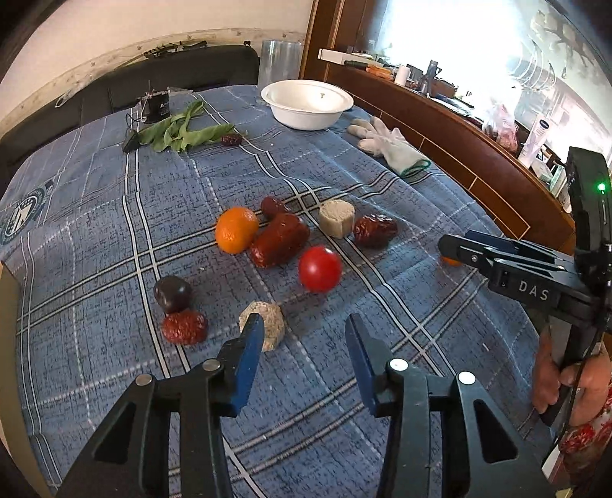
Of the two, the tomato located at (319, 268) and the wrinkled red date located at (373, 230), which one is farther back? the wrinkled red date
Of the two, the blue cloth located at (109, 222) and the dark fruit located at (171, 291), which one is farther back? the blue cloth
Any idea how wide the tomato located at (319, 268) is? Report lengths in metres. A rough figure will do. approximately 0.03 metres
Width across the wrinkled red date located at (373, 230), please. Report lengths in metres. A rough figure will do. approximately 0.03 metres
